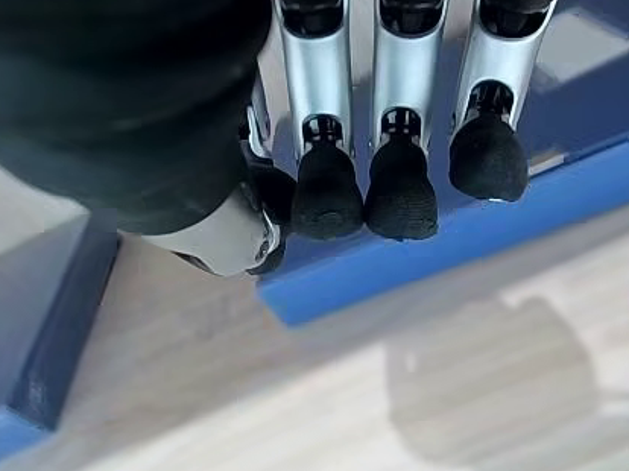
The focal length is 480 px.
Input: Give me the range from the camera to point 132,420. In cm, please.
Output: 32 cm
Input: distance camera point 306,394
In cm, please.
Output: 28 cm
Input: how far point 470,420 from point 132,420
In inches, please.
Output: 9 in
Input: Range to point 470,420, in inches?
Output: 9 in
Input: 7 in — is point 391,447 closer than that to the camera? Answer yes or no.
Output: no
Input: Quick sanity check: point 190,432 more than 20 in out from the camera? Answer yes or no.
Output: no
